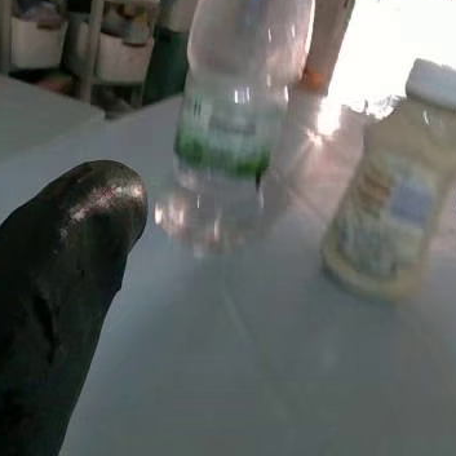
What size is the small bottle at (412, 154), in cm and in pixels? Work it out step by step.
True size ≈ 12.5 cm
Edge pixels: (361, 292), (446, 67)
Apparent size = √((446 - 361)² + (292 - 67)²) = 241 px
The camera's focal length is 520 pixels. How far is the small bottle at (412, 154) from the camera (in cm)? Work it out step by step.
Distance = focal length · true size / apparent size = 520 · 12.5 / 241 = 27.0 cm
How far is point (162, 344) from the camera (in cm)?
21.3
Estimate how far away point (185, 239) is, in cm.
28.5
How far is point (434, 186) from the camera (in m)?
0.255
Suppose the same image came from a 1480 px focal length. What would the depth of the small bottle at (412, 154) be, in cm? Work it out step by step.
Distance = focal length · true size / apparent size = 1480 · 12.5 / 241 = 76.8 cm
